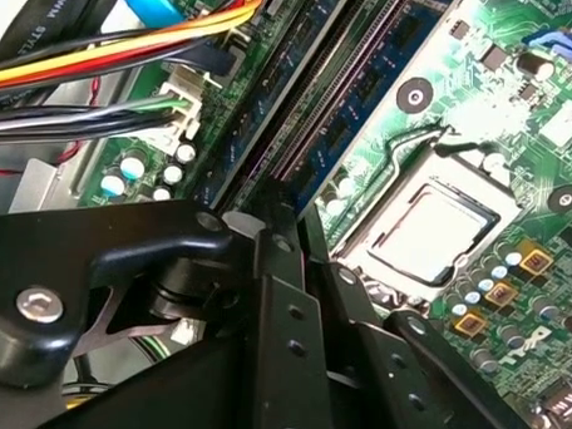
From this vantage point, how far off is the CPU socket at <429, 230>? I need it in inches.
7.4 inches.
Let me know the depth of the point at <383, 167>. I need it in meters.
0.180 meters.
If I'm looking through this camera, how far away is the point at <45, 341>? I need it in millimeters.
66 millimeters.
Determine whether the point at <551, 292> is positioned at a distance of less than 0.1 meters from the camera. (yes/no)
No.
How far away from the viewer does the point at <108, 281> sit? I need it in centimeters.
9.2 centimeters.
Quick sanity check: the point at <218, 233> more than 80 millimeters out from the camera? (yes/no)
Yes.
